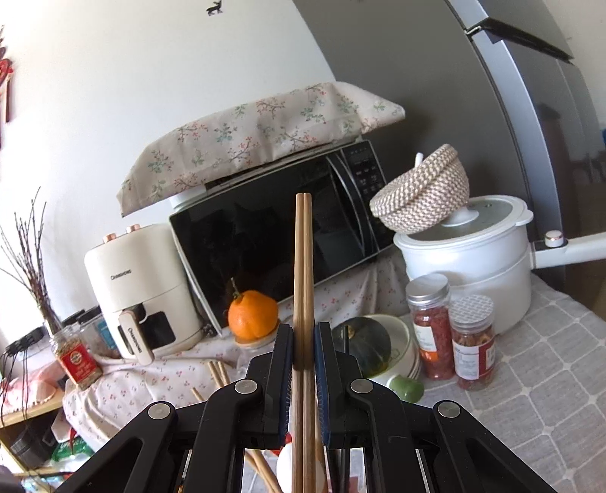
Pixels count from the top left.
The point at (299, 306) or the point at (289, 170), farther from camera? Tell me briefly.

I'd go with the point at (289, 170).

Report the depth value at the point at (246, 441). Measure in cm. No need to be exact. Tell me briefly.

7 centimeters.

The point at (533, 226) and the point at (426, 93): which one is nearer to the camera? Tell me briefly.

The point at (533, 226) is the nearer one.

What's the distance to the point at (426, 225) from the camera position in cm? No need to be exact. Tell me briefly.

The point at (426, 225) sits about 37 centimeters away.

